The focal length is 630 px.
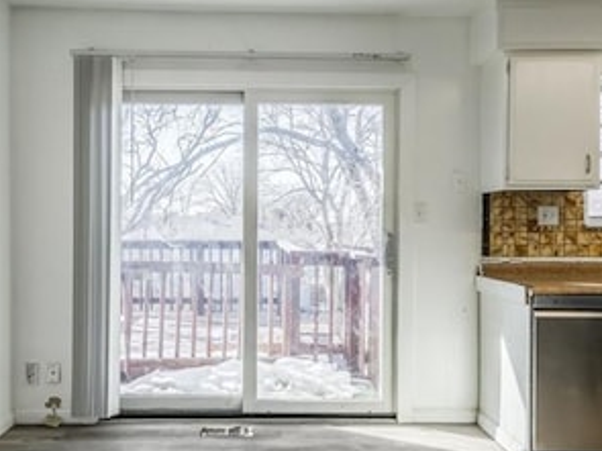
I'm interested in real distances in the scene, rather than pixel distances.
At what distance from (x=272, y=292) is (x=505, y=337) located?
4.45ft

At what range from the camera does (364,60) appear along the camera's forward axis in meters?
3.79

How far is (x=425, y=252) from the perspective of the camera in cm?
386

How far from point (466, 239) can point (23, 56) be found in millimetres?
2883

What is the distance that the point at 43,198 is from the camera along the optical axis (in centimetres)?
364

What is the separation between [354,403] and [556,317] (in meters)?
1.34

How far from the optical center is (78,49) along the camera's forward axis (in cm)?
361

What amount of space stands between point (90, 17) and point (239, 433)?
259cm

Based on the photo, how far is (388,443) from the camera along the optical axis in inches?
137

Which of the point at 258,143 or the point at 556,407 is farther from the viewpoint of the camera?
the point at 258,143

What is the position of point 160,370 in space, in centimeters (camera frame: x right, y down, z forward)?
(-89, 91, 388)

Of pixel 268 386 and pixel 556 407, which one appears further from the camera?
pixel 268 386

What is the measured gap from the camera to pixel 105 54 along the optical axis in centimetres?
360

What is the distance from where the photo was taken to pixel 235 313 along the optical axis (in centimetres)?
388

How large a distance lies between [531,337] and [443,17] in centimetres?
195

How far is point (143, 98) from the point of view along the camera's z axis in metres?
3.80

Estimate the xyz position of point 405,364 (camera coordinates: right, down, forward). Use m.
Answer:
(0.62, 0.84, 3.84)

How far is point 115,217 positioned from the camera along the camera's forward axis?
3648mm

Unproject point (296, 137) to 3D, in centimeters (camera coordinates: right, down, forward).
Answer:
(-4, -54, 389)

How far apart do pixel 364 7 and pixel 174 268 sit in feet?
6.32
